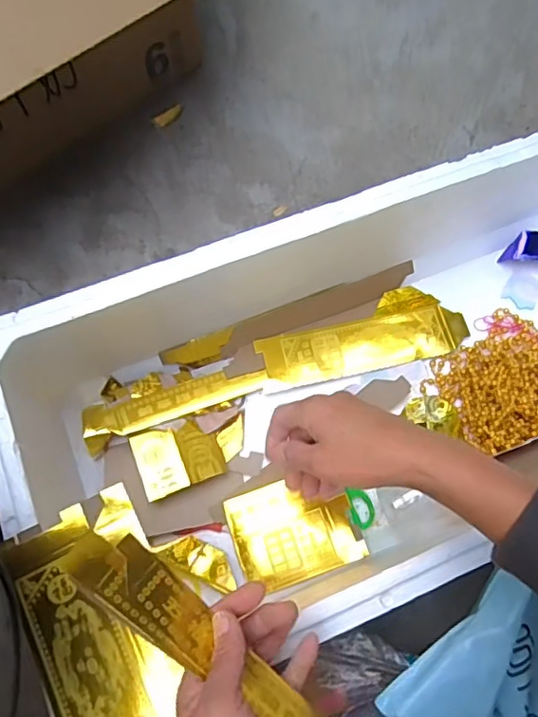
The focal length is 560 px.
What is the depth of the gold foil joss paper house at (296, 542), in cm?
56.9
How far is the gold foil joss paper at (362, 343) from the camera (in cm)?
63.9
